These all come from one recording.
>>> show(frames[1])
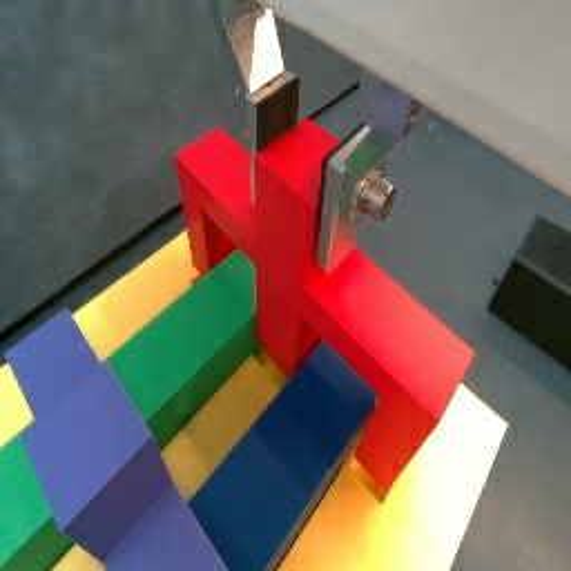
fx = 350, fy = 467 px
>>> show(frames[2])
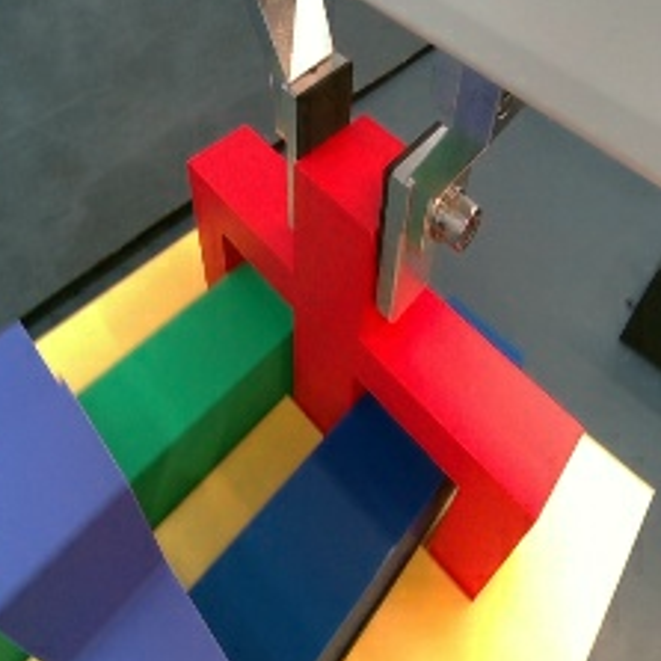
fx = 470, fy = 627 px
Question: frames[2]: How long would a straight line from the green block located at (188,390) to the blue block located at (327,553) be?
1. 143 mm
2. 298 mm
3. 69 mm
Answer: 3.

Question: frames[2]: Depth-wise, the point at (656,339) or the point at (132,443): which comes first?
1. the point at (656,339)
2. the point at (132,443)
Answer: 2.

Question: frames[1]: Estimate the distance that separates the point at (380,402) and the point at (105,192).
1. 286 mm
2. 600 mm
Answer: 1.

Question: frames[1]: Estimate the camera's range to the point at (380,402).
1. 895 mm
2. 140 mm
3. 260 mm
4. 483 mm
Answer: 2.

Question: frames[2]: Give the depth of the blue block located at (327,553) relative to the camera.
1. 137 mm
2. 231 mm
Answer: 1.

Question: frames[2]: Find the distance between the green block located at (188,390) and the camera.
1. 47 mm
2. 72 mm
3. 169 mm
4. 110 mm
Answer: 3.

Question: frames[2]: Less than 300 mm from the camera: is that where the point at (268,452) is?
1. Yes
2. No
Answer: 1.

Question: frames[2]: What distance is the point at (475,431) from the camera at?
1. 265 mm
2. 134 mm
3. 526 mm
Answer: 2.

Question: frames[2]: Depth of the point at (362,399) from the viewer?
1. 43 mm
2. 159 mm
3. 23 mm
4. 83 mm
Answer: 2.

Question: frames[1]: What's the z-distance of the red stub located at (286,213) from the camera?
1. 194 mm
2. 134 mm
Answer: 2.

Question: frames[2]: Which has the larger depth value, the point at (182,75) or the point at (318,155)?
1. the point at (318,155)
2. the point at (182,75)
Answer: 2.

